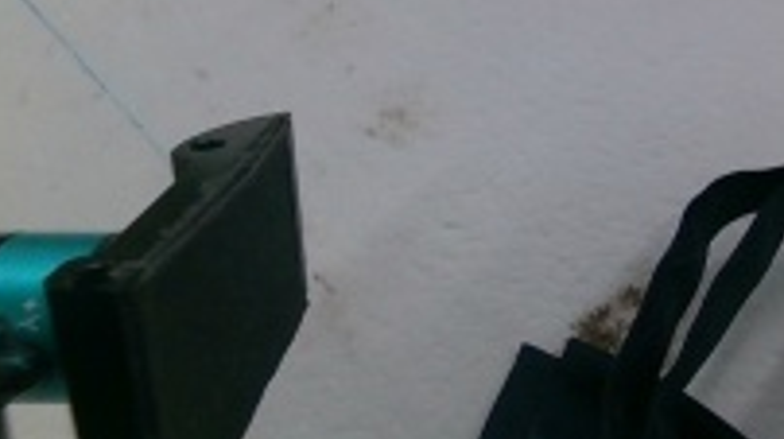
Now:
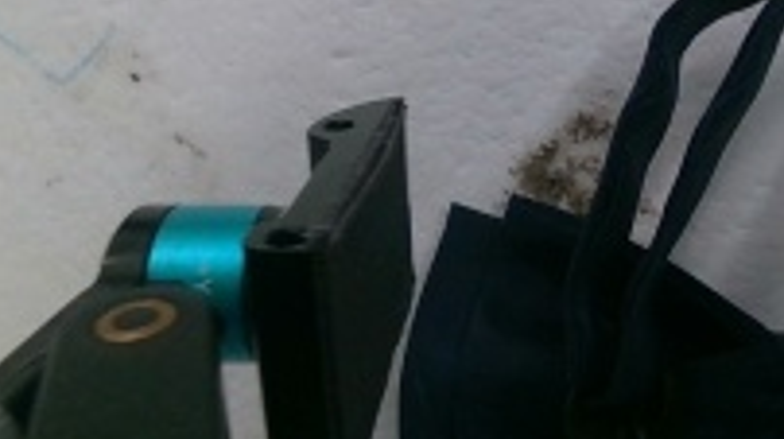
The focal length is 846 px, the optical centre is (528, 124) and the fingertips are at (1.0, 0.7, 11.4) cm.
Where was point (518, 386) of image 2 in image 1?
out of view
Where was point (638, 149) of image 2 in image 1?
[666, 295]
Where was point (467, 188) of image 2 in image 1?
[536, 335]
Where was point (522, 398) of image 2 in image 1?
out of view
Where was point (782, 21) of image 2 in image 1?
out of view
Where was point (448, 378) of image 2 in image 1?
out of view
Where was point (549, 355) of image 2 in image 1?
out of view
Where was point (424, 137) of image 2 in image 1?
[504, 294]
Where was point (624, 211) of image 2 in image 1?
[653, 339]
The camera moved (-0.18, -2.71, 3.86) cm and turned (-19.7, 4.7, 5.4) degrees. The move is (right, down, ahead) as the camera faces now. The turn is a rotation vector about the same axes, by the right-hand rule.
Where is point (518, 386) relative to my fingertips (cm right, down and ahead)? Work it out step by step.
Same point in image 1: out of view, so can't triangulate
Estimated depth ≈ 12.0 cm
Right of the camera = (x − centre x) × depth ÷ focal length = (518 − 528) × 12.0 ÷ 846 = -0.1 cm
Down from the camera = (y − centre y) × depth ÷ focal length = (386 − 124) × 12.0 ÷ 846 = 3.7 cm
Offset = (right, down, depth) − fingertips = (-0.1, 3.7, 12.0) − (1.0, 0.7, 11.4) = (-1.1, 3.0, 0.6) cm
Between the fingers? no
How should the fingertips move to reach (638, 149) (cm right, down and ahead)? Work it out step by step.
Same point in image 1: (666, 295)
Lens distortion: small
Corrected for the turn = (666, 295) rotated by (19.7, -4.7, -5.4) degrees = (596, -9)
Shift in y = -9 − 149 = -158 px
Pixels from centre = -9 − 124 = -133 px
Depth = (focal length × move down − pixels from centre × move ahead) ÷ shift = (846 × (-2.71) − (-133) × 3.86) ÷ (-158) = (-2292.66 − (-513.38)) ÷ (-158) = -1779.28 ÷ (-158) = 11.3 cm
Right of the camera = (x − centre x) × depth ÷ focal length = (638 − 528) × 11.3 ÷ 846 = 1.5 cm
Down from the camera = (y − centre y) × depth ÷ focal length = (149 − 124) × 11.3 ÷ 846 = 0.3 cm
Offset = (right, down, depth) − fingertips = (1.5, 0.3, 11.3) − (1.0, 0.7, 11.4) = (0.5, -0.4, -0.1) cm
Between the fingers? yes
